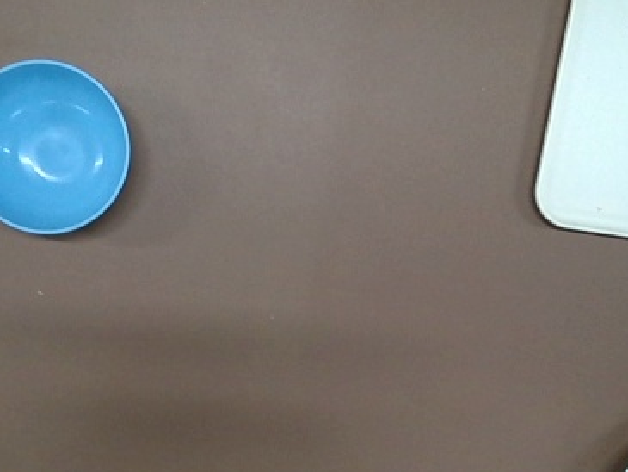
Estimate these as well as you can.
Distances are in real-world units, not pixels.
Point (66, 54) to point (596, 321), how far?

Approx. 53.4 centimetres

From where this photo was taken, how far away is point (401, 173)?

Approx. 60.6 centimetres

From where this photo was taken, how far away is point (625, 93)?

Approx. 62.5 centimetres

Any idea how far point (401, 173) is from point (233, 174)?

Approx. 14.9 centimetres

